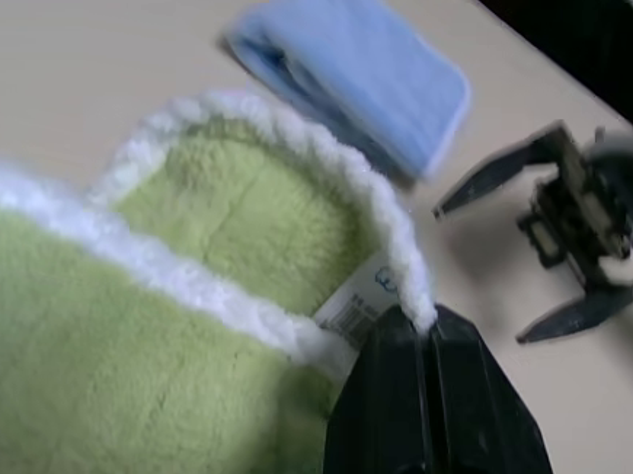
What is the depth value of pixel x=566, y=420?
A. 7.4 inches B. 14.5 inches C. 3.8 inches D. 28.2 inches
B. 14.5 inches

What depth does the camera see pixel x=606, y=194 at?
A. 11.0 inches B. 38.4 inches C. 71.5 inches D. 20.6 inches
A. 11.0 inches

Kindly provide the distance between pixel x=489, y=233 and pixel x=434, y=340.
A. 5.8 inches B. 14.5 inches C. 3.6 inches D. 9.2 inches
B. 14.5 inches

